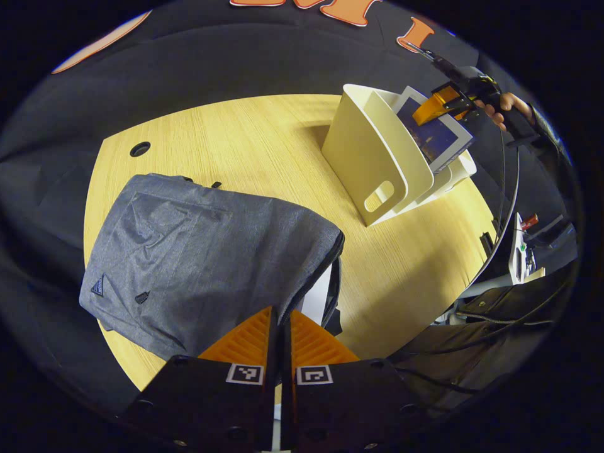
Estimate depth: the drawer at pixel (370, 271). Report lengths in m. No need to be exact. I'd need a view that shows the drawer, and this one doesn't.
Give the pixel coordinates of a grey schoolbag. (203, 258)
Find the pale wooden worktop. Give the pixel, then the depth in m. (253, 145), 0.40 metres
